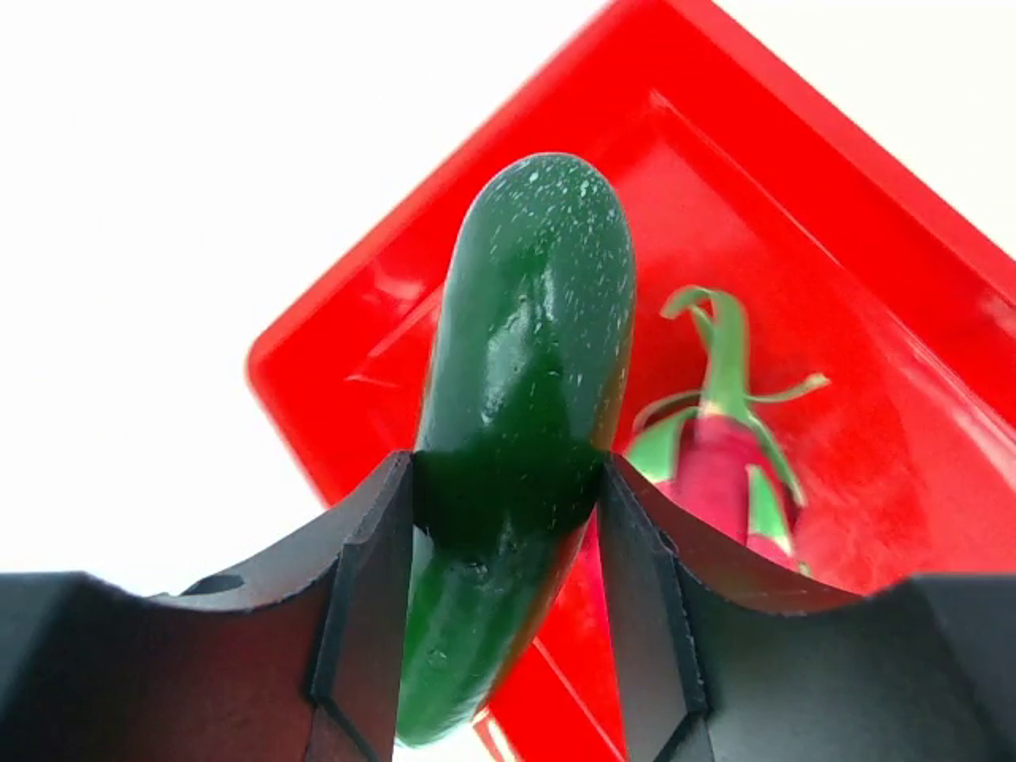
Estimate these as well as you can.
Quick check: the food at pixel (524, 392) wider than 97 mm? nope
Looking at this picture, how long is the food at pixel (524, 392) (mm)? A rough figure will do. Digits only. 134
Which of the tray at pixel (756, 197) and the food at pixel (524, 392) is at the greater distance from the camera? tray
